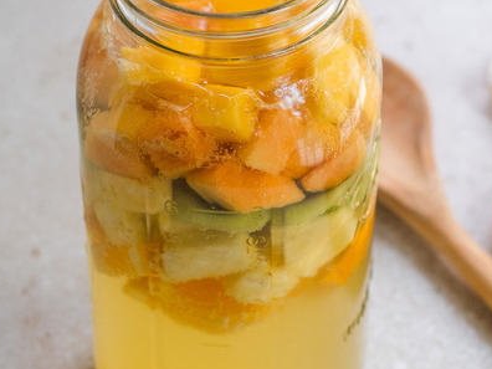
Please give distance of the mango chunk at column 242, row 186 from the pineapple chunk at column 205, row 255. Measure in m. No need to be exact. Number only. 0.03
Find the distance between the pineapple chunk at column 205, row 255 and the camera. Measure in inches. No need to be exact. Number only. 21
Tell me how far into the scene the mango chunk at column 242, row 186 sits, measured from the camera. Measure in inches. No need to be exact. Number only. 21
